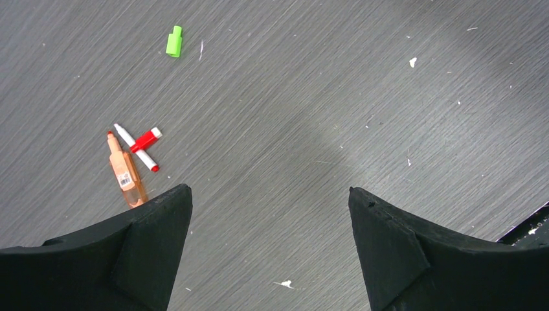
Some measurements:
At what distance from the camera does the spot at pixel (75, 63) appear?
About 368 millimetres.
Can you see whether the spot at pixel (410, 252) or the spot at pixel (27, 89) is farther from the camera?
It's the spot at pixel (27, 89).
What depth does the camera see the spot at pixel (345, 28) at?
Depth: 307 millimetres.
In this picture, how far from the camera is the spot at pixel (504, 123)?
Estimated at 278 millimetres.
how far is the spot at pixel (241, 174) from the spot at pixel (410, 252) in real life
Around 258 millimetres, point to point.
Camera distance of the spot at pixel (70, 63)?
369 millimetres, roughly.
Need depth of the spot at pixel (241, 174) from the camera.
That's 327 millimetres.
